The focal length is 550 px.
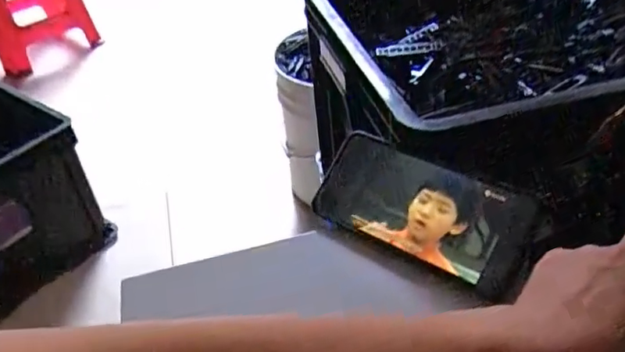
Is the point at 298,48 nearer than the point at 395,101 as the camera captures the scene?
No

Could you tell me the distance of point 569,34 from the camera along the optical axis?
0.62 metres

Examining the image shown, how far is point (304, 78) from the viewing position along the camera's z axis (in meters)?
1.11

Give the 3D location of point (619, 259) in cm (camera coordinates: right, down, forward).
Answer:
(17.3, 4.7, 31.2)

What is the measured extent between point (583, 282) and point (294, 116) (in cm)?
91.5

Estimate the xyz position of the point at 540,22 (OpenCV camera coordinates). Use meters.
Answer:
(0.260, -0.175, 0.633)

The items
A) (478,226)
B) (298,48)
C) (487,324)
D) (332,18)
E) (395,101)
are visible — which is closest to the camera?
(487,324)

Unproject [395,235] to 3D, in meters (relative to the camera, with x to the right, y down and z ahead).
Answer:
(0.063, 0.045, 0.421)

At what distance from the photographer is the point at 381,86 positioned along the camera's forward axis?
1.614 feet

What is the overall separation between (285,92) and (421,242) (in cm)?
79.4

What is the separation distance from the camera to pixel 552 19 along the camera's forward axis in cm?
63.8

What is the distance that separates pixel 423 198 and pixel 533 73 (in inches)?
9.59

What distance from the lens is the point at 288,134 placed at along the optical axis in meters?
1.24

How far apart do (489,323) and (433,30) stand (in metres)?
0.47

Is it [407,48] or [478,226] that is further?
[407,48]

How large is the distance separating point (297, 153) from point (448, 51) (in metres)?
0.66

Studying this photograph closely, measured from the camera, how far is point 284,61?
115.7 centimetres

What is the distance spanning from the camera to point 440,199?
41.6cm

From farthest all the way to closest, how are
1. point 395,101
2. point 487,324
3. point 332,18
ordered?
point 332,18, point 395,101, point 487,324

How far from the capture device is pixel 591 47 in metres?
0.60

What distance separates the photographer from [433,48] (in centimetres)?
63.8

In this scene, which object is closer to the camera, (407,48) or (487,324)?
(487,324)

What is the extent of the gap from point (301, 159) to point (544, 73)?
742 millimetres
